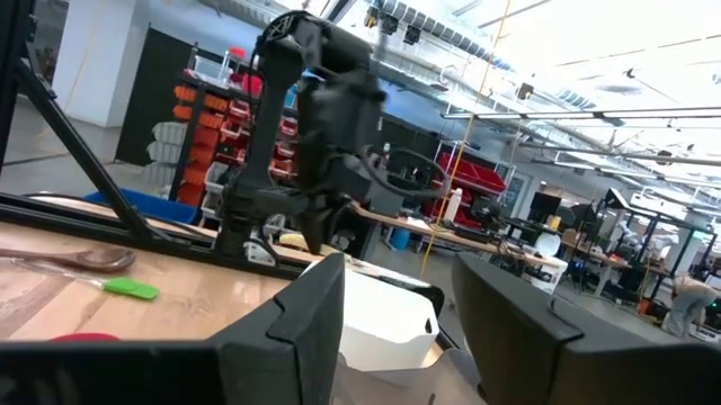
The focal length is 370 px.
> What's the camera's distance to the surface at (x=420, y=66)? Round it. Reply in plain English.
It's 485 cm away.
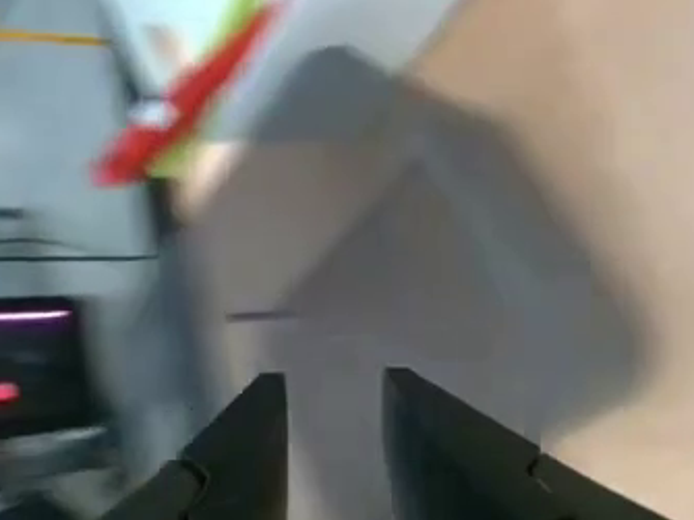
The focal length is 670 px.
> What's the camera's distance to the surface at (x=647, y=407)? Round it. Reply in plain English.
It's 22 cm away.
